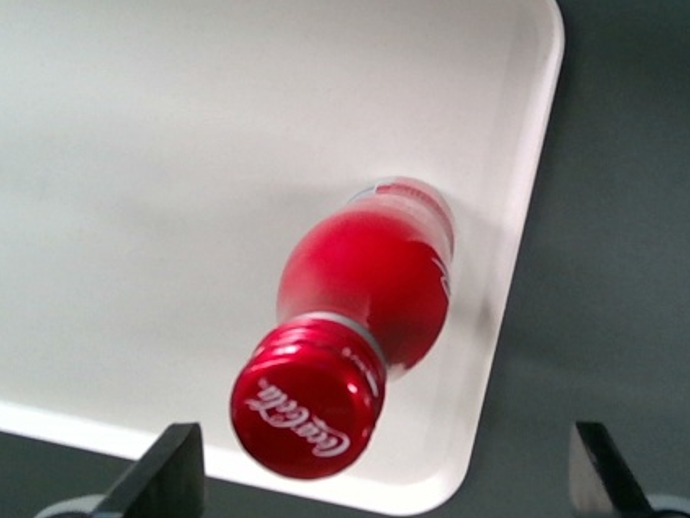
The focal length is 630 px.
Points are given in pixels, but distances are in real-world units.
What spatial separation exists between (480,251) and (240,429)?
0.621ft

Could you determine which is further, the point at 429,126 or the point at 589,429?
the point at 429,126

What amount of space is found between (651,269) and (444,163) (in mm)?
113

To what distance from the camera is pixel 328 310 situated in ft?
0.52

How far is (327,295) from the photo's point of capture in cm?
16.3

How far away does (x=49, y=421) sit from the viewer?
13.85 inches

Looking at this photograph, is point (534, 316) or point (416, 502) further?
point (416, 502)

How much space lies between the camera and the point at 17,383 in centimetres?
35.1

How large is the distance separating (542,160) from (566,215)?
0.03m

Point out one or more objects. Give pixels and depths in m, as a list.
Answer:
- coke bottle [369,285]: 0.167 m
- tray [137,137]: 0.313 m

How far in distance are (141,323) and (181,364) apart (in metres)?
0.03

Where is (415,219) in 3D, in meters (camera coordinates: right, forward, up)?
(0.024, 0.209, 0.014)

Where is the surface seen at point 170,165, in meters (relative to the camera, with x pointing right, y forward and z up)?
(-0.084, 0.313, 0.046)

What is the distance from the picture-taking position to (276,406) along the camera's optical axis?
0.13m

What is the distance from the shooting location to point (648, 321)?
0.966 ft

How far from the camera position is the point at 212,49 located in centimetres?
29.7

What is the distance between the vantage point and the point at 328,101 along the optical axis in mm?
295

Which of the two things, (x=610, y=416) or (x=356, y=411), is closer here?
(x=356, y=411)
